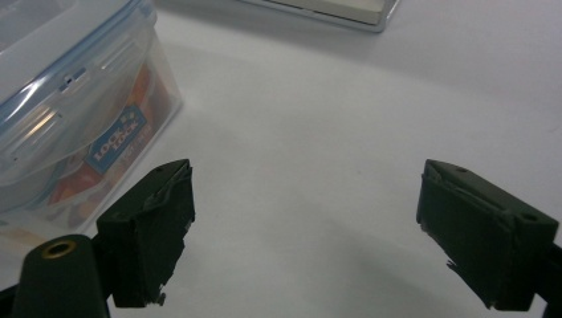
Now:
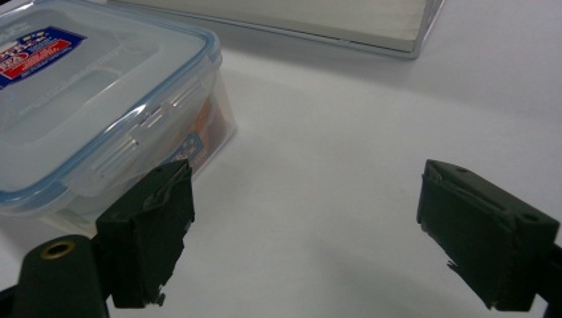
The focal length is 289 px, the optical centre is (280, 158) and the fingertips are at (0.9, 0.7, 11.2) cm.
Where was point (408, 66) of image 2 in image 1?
[373, 41]
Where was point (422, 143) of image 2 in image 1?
[393, 126]
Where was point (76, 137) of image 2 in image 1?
out of view
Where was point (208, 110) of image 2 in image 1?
[147, 78]
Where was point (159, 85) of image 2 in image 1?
[81, 42]
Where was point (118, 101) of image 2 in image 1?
[27, 61]
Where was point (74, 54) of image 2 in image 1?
out of view
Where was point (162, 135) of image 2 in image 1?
[92, 107]
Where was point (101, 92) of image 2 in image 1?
[5, 50]
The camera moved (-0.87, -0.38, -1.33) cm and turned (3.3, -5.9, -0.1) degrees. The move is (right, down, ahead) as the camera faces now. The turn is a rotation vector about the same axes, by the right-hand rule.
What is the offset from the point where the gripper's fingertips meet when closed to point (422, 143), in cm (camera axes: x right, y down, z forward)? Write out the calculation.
In image 1: (393, 126)
Lens distortion: small
Without the rotation = (393, 126) rotated by (-3.3, 5.9, 0.1) degrees = (428, 142)
Shift in x = 428 − 422 = 6 px, too small to triangulate
Depth ≈ 18.1 cm
Right of the camera = (x − centre x) × depth / focal length = (422 − 280) × 18.1 / 289 = 8.9 cm
Down from the camera = (y − centre y) × depth / focal length = (143 − 158) × 18.1 / 289 = -0.9 cm
From the fingertips = (right, down, depth) − fingertips = (8.9, -0.9, 18.1) − (0.9, 0.7, 11.2) = (8.0, -1.6, 6.9) cm
Would the fingertips close on that exact spot? no
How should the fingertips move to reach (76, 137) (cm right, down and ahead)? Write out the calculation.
In image 1: out of view, so can't triangulate
Depth ≈ 11.9 cm
Right of the camera = (x − centre x) × depth / focal length = (76 − 280) × 11.9 / 289 = -8.4 cm
Down from the camera = (y − centre y) × depth / focal length = (137 − 158) × 11.9 / 289 = -0.9 cm
From the fingertips = (right, down, depth) − fingertips = (-8.4, -0.9, 11.9) − (0.9, 0.7, 11.2) = (-9.3, -1.6, 0.7) cm
Would the fingertips close on that exact spot? no
